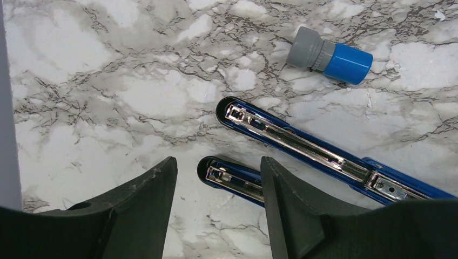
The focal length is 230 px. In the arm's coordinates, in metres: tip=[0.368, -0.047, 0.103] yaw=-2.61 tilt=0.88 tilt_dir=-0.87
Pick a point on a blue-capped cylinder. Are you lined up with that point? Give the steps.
Blue-capped cylinder: at (344, 62)
Where the gripper would land, going straight down: (240, 150)
Offset right in the picture ≈ 0.089 m
Offset up in the picture ≈ 0.074 m
Picture right, in the arm's axes = (cos(yaw), sin(yaw)) = (cos(-2.61), sin(-2.61)) = (-0.862, -0.507)
Picture up, in the arm's axes = (-sin(yaw), cos(yaw)) = (0.507, -0.862)
Move = offset right · picture right + offset up · picture up = 0.089 · (-0.862, -0.507) + 0.074 · (0.507, -0.862) = (-0.039, -0.109) m
Goal = tip + move = (0.368, -0.047) + (-0.039, -0.109) = (0.329, -0.156) m
Length of the move = √((-0.039)² + (-0.109)²) = 0.116 m
Lined up (within 0.02 m)? 0.116 ≥ 0.02, so no
